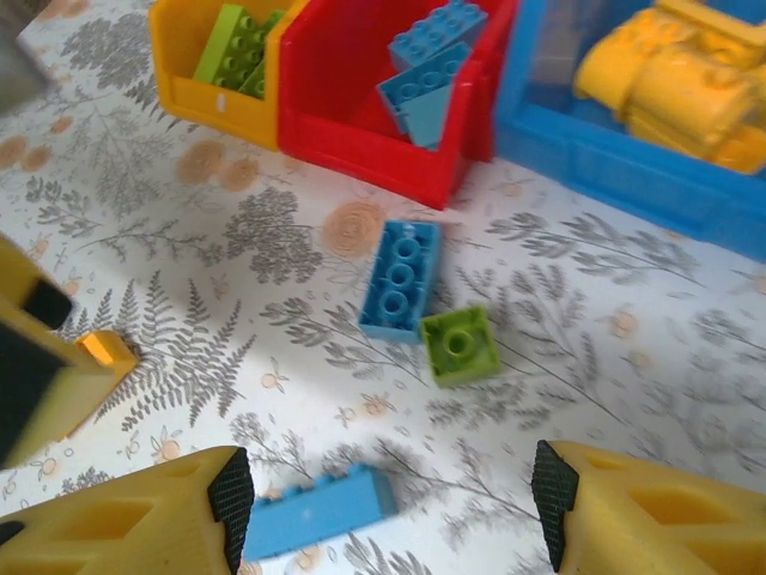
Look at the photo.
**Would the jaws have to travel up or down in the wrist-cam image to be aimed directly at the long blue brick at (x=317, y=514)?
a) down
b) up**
a) down

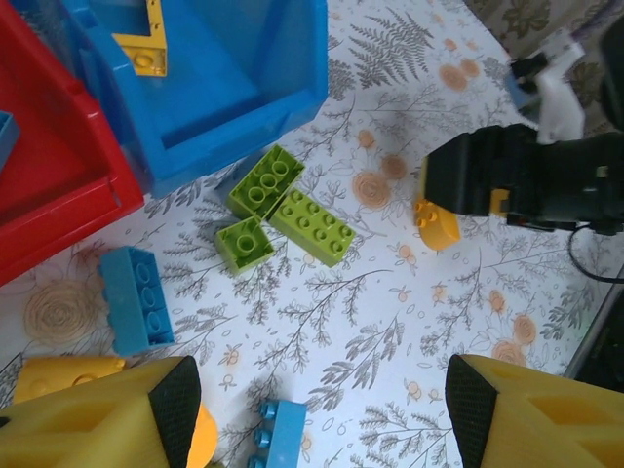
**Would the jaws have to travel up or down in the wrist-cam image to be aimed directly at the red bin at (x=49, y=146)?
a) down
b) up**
b) up

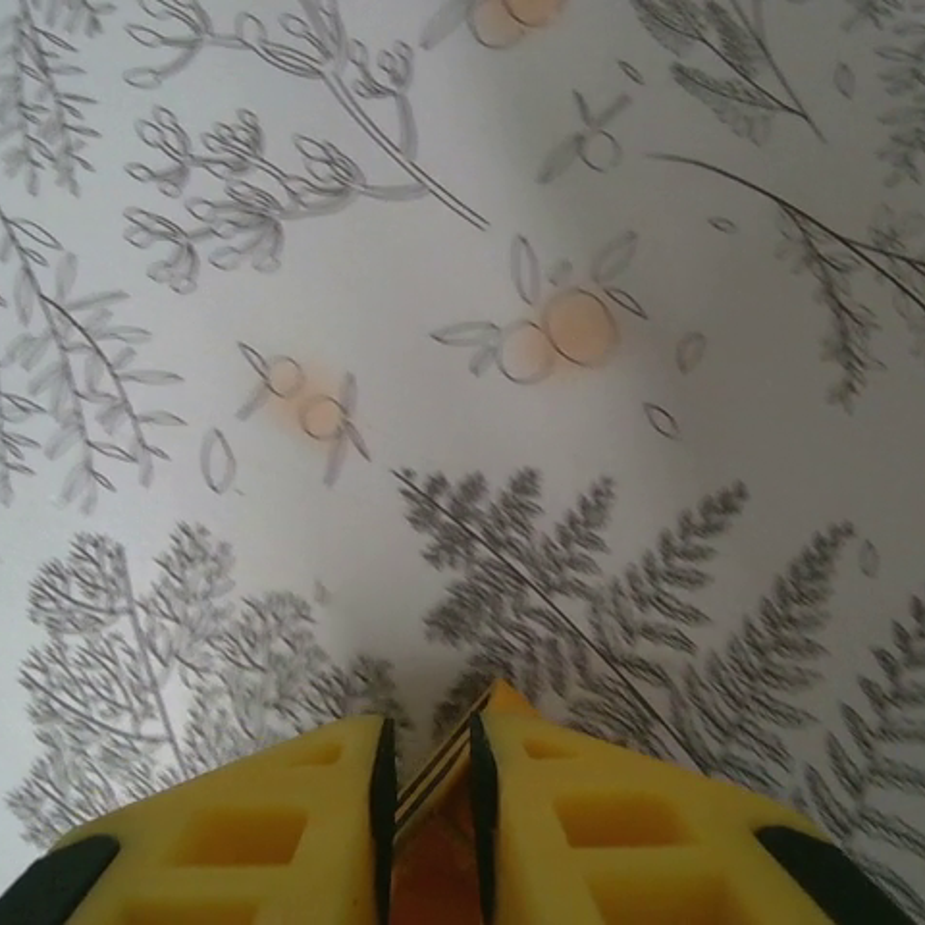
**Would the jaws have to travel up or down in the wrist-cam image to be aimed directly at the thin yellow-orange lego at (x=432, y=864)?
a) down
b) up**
a) down

